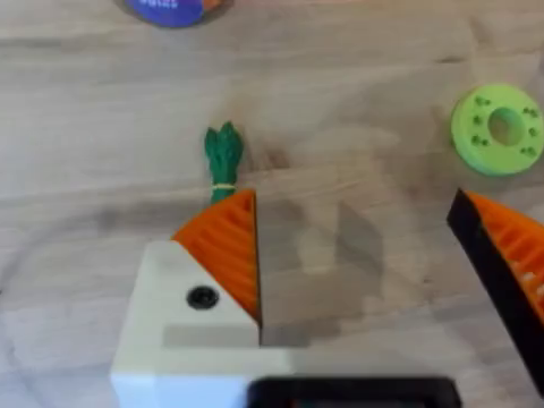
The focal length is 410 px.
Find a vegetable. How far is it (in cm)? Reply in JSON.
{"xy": [223, 153], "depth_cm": 36.1}
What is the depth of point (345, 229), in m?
0.380
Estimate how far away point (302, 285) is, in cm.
36.4
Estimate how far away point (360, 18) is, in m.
0.430
